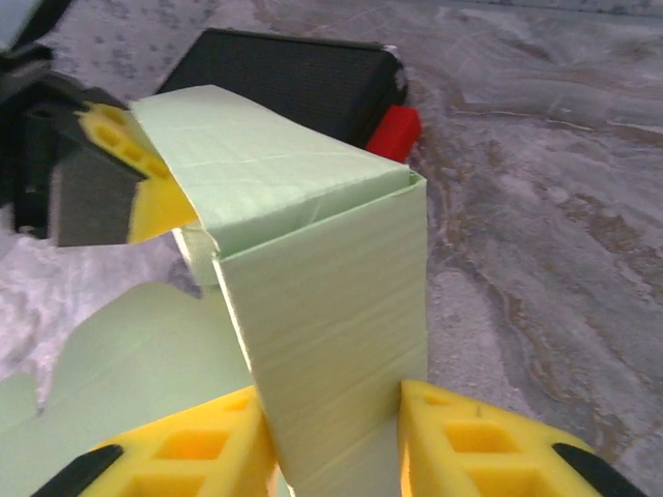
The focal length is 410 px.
<question>In three-dimensional space, how far apart are the surface at column 20, row 56 and the surface at column 55, row 77?
Options: 37mm | 20mm | 68mm | 126mm</question>
<answer>20mm</answer>
<question>In three-dimensional space, how far apart are the surface at column 131, row 26 and the surface at column 382, row 97?
Options: 249mm | 1941mm | 980mm | 494mm</question>
<answer>494mm</answer>
<question>In three-dimensional space, how far apart are the surface at column 501, row 212 and the surface at column 171, row 80?
Options: 781mm | 227mm | 421mm</question>
<answer>421mm</answer>
<question>Say how much deeper the surface at column 131, row 26 sits than the surface at column 501, row 212.
Options: 296mm | 173mm | 506mm | 867mm</question>
<answer>296mm</answer>
<question>The surface at column 20, row 56 is less than 110mm from camera, true?
Options: Yes | No</question>
<answer>No</answer>
<question>Quick one: depth of the surface at column 282, row 18?
Options: 596mm | 300mm | 213mm | 423mm</question>
<answer>596mm</answer>
<question>Tell me how far into the scene the surface at column 171, row 80 sits, measured from the camera.
Options: 975mm | 502mm | 259mm</question>
<answer>502mm</answer>
<question>How far from the camera would you say the surface at column 382, row 97 is?
Options: 220mm | 386mm | 125mm | 71mm</question>
<answer>386mm</answer>
